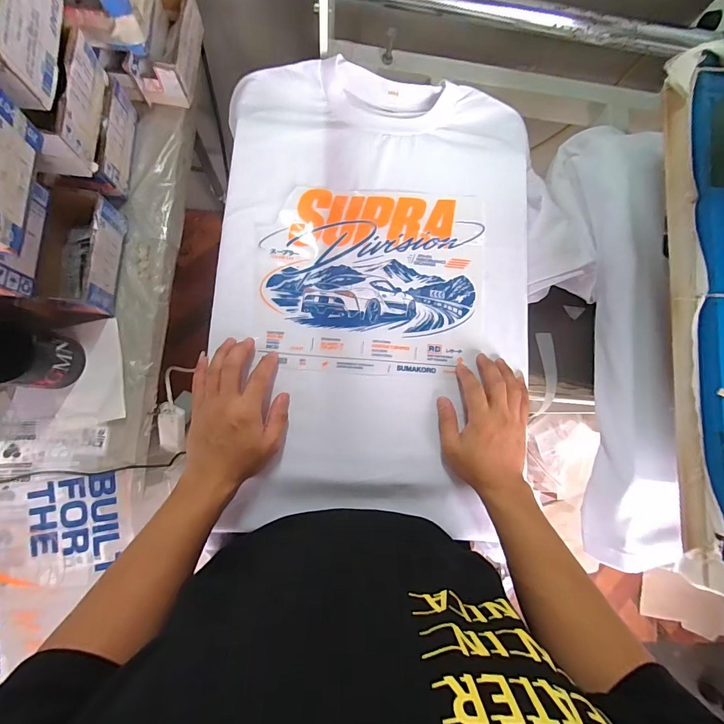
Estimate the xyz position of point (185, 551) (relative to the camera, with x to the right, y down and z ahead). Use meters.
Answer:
(-0.167, 0.179, 0.357)

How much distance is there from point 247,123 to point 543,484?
4.562 ft

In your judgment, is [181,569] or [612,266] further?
[612,266]

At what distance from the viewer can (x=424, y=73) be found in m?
0.686

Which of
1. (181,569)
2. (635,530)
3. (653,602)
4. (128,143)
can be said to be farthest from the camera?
(653,602)

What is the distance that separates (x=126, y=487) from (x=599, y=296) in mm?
754

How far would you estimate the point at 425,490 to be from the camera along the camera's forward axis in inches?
18.13

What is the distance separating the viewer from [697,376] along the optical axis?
0.406 meters

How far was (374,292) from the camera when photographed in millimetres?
484

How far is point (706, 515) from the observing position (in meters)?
0.387

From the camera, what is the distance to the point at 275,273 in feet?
1.550

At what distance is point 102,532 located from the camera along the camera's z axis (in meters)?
0.532

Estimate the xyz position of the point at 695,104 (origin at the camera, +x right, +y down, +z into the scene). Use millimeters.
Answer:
(390, -301, 440)

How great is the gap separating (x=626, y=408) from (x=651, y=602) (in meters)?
1.344

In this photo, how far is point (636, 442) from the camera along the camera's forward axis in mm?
496

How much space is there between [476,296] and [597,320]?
225 mm

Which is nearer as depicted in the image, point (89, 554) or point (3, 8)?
point (3, 8)

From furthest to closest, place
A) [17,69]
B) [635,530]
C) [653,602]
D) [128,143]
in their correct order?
[653,602] > [128,143] > [635,530] > [17,69]

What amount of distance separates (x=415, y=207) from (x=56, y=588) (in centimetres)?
71.4

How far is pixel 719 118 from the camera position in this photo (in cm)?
42.9

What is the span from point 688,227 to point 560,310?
19.7 centimetres

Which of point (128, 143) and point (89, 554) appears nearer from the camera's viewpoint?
point (89, 554)

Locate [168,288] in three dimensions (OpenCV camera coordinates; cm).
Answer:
(-30.7, -11.6, 59.5)
